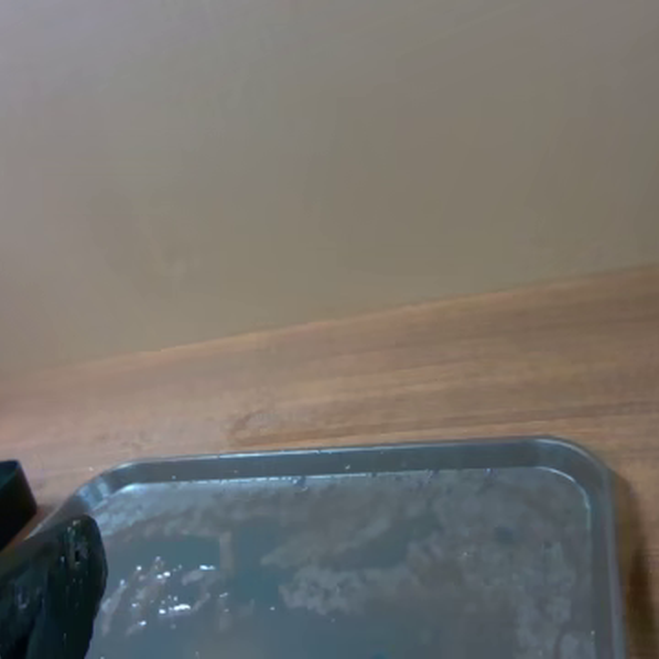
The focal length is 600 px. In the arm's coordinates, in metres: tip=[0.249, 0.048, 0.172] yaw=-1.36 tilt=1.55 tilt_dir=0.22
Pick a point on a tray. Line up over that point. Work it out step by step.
Tray: at (409, 550)
Where the gripper would land: below the image
Offset right in the image: about -0.041 m
Offset up in the image: about 0.176 m
Image right, in the arm's axes = (cos(yaw), sin(yaw)) = (cos(-1.36), sin(-1.36)) = (0.209, -0.978)
Image up, in the arm's axes = (-sin(yaw), cos(yaw)) = (0.978, 0.209)
Move = offset right * image right + offset up * image up = -0.041 * (0.209, -0.978) + 0.176 * (0.978, 0.209) = (0.164, 0.077) m
New position = tip + move = (0.249, 0.048) + (0.164, 0.077) = (0.413, 0.125) m
Length of the move = sqrt(0.164^2 + 0.077^2) = 0.181 m
Already lined up (within 0.02 m)? 0.181 >= 0.02, so no
